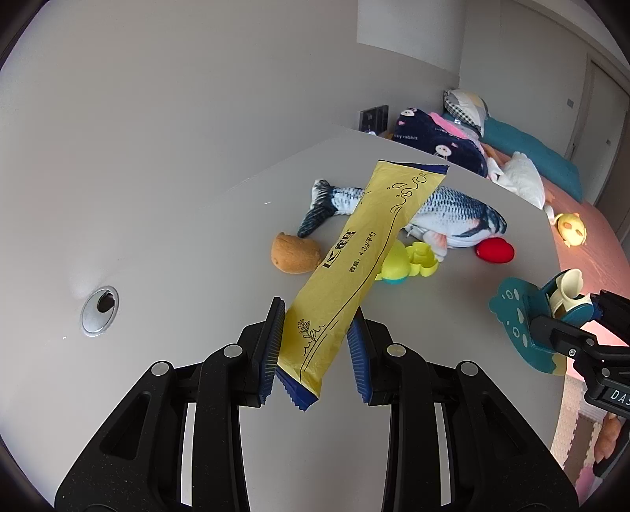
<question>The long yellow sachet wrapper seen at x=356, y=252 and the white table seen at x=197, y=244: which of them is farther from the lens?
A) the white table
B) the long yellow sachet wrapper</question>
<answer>A) the white table</answer>
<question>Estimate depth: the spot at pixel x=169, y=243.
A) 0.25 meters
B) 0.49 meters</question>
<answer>A) 0.25 meters</answer>
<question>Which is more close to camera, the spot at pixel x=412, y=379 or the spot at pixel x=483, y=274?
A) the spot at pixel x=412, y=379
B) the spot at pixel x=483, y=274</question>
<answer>A) the spot at pixel x=412, y=379</answer>
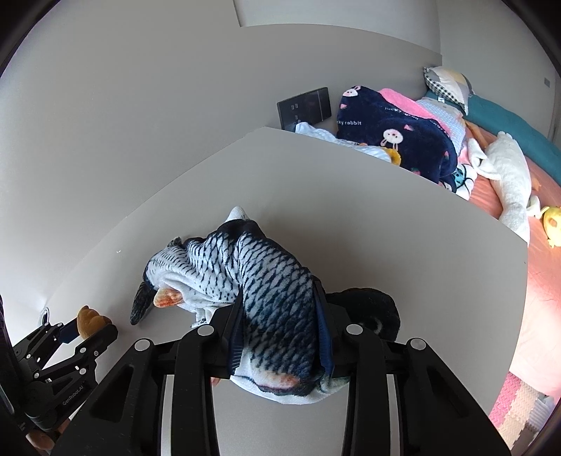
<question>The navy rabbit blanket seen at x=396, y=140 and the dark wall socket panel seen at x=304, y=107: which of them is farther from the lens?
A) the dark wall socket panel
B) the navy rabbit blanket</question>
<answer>A) the dark wall socket panel</answer>
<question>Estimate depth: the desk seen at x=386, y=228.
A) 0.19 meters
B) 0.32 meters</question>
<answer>A) 0.19 meters</answer>
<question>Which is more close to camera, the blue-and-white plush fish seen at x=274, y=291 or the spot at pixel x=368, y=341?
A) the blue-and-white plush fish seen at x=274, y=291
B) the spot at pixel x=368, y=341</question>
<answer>B) the spot at pixel x=368, y=341</answer>
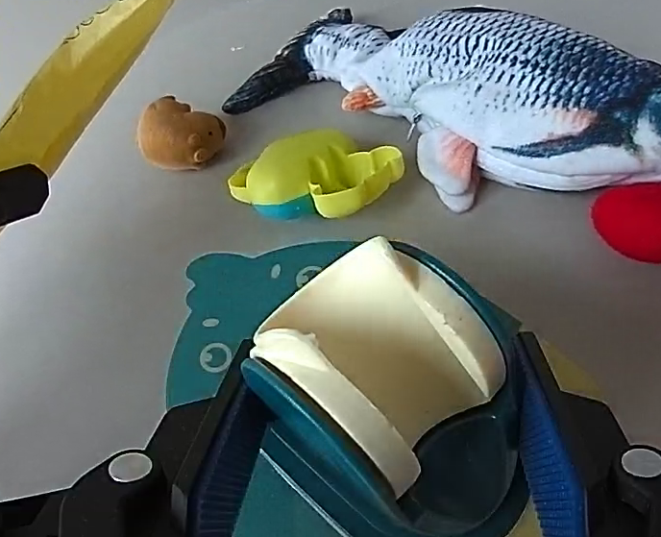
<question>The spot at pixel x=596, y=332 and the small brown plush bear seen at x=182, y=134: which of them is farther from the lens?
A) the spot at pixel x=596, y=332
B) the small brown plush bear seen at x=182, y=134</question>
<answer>B) the small brown plush bear seen at x=182, y=134</answer>
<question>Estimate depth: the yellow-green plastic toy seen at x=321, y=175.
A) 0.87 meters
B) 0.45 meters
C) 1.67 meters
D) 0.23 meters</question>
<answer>D) 0.23 meters</answer>
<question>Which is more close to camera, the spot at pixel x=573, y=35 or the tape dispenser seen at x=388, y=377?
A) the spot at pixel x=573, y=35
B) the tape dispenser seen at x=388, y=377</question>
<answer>B) the tape dispenser seen at x=388, y=377</answer>
